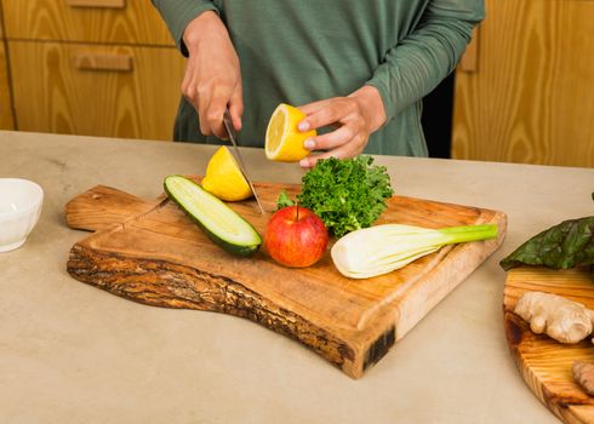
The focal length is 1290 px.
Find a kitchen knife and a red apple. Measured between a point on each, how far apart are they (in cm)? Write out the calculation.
Kitchen knife: at (239, 154), depth ≈ 169.8 cm
Red apple: at (296, 236), depth ≈ 145.6 cm
Difference in the image plane ≈ 12.8 cm
Depth difference = 169.8 - 145.6 = 24.2 cm
Straight-line distance = √(difference in the image plane² + depth difference²) = √(12.8² + 24.2²) = 27.4 cm
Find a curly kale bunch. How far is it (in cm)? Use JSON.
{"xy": [344, 193], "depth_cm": 153.8}
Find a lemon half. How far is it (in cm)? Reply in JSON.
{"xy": [286, 135], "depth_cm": 164.4}
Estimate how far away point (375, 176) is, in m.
1.580
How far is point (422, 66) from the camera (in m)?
1.880
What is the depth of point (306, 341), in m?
1.393
